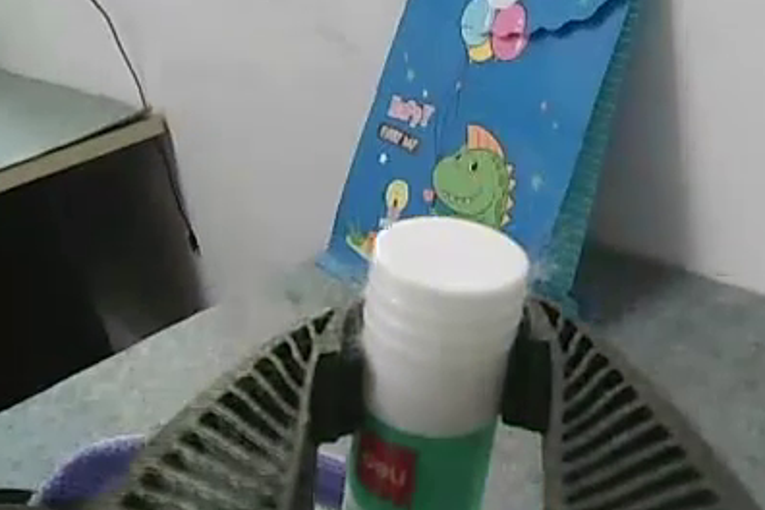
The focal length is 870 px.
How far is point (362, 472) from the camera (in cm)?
12.0
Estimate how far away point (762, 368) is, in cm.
44.9
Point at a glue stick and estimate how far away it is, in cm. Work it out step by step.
Position in the image: (445, 283)
Endpoints: (365, 411), (492, 434)
Span in the image = sqrt((492 - 365)^2 + (434 - 411)^2) = 129 px
True span ≈ 1.7 cm
Distance = focal length * true span / span in the image = 870 * 1.7 / 129 = 11.5 cm
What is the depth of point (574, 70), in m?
0.489
